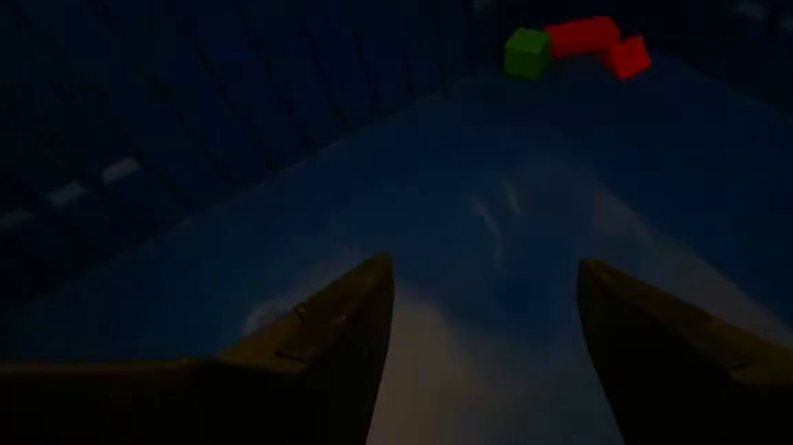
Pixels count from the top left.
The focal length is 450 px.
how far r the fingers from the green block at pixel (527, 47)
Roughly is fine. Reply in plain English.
It measures 0.30 m.
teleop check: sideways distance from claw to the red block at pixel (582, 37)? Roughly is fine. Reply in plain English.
About 0.11 m right.
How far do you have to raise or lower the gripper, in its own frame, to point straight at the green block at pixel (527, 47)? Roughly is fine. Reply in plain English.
Shift 0.05 m up.
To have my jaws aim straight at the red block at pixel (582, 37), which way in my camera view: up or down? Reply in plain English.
The answer is up.
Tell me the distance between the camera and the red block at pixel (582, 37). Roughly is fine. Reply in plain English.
Its depth is about 0.38 m.
